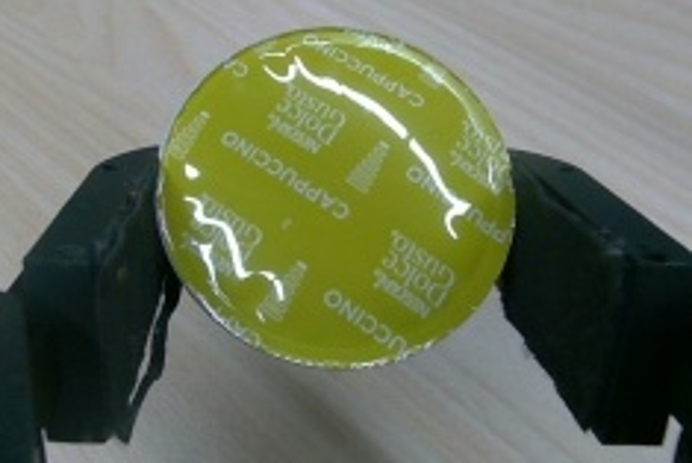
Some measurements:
| the yellow coffee capsule breadth | 50 millimetres |
